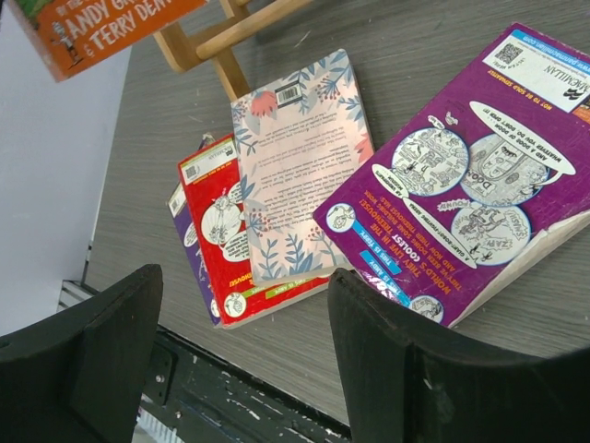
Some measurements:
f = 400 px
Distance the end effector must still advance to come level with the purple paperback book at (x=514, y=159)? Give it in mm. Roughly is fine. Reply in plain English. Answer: 113 mm forward.
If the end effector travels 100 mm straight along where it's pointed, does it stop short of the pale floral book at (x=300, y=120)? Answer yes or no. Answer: yes
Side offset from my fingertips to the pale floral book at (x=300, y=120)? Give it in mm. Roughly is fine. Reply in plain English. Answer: For the pale floral book at (x=300, y=120): 50 mm right.
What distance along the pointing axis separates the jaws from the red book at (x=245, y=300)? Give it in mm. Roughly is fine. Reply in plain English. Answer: Roughly 105 mm.
